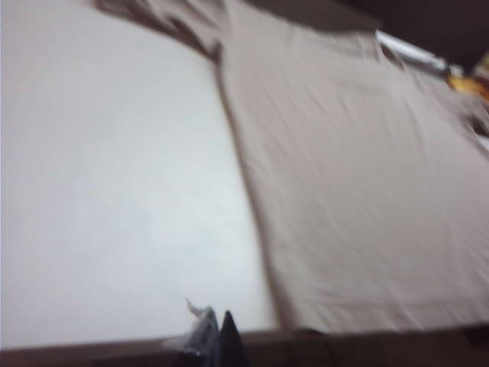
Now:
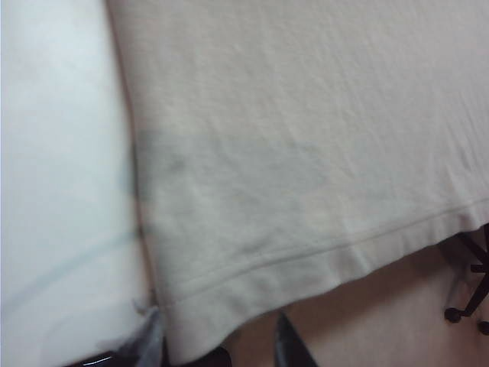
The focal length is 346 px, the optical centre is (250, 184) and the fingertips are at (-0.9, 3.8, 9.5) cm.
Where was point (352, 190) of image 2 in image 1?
[394, 275]
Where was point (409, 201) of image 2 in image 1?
[445, 287]
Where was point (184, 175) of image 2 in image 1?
[288, 252]
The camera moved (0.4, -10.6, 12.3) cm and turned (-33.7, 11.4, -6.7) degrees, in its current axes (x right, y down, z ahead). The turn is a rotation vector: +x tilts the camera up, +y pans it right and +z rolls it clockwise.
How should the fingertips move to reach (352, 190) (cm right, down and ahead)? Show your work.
In image 1: (394, 275)
Lens distortion: small
Corrected for the turn = (394, 275) rotated by (33.7, -11.4, 6.7) degrees = (319, 78)
Parallax in y = 78 - 190 = -112 px
Pixels from centre = 78 - 184 = -106 px
Depth = (focal length · move down - pixels from centre · move ahead) / parallax = (346 · (-10.6) - (-106) · 12.3) / (-112) = (-3667.6 - (-1303.8)) / (-112) = -2363.8 / (-112) = 21.1 cm
Right of the camera = (x - centre x) · depth / focal length = (352 - 250) · 21.1 / 346 = 6.2 cm
Down from the camera = (y - centre y) · depth / focal length = (190 - 184) · 21.1 / 346 = 0.4 cm
Offset = (right, down, depth) - fingertips = (6.2, 0.4, 21.1) - (-0.9, 3.8, 9.5) = (7.1, -3.4, 11.6) cm
If I closed now, would that point be between the fingertips? no
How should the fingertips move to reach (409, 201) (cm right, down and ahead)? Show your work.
In image 1: (445, 287)
Lens distortion: small
Corrected for the turn = (445, 287) rotated by (33.7, -11.4, 6.7) degrees = (359, 94)
Parallax in y = 94 - 201 = -107 px
Pixels from centre = 94 - 184 = -90 px
Depth = (focal length · move down - pixels from centre · move ahead) / parallax = (346 · (-10.6) - (-90) · 12.3) / (-107) = (-3667.6 - (-1107)) / (-107) = -2560.6 / (-107) = 23.9 cm
Right of the camera = (x - centre x) · depth / focal length = (409 - 250) · 23.9 / 346 = 11.0 cm
Down from the camera = (y - centre y) · depth / focal length = (201 - 184) · 23.9 / 346 = 1.2 cm
Offset = (right, down, depth) - fingertips = (11.0, 1.2, 23.9) - (-0.9, 3.8, 9.5) = (11.9, -2.6, 14.4) cm
If I closed now, would that point be between the fingertips? no
